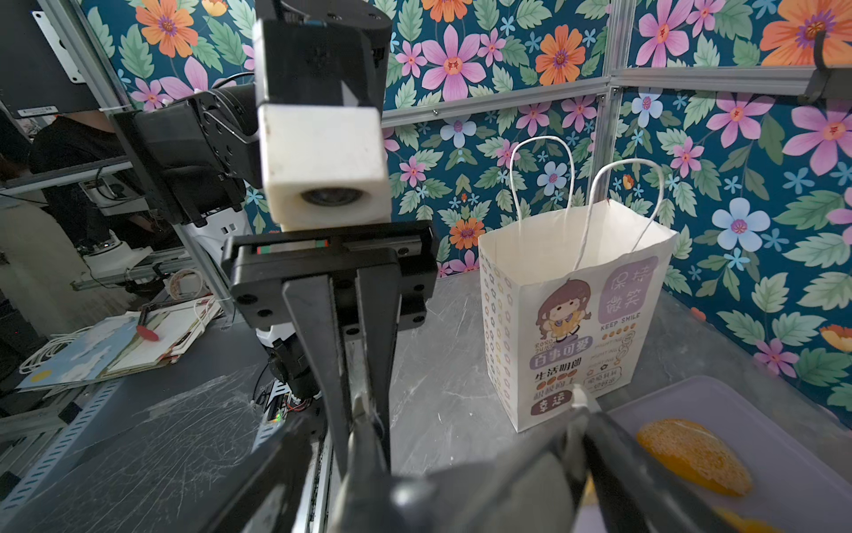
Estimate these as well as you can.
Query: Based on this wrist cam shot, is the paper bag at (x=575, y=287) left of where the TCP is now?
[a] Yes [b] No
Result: [b]
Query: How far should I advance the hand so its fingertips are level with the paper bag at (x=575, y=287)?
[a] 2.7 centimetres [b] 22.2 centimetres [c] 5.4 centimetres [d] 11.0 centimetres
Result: [b]
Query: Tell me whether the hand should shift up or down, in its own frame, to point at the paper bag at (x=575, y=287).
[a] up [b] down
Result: [b]
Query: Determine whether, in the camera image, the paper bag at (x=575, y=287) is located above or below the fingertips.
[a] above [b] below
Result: [a]
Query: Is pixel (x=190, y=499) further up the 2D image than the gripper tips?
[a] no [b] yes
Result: [a]
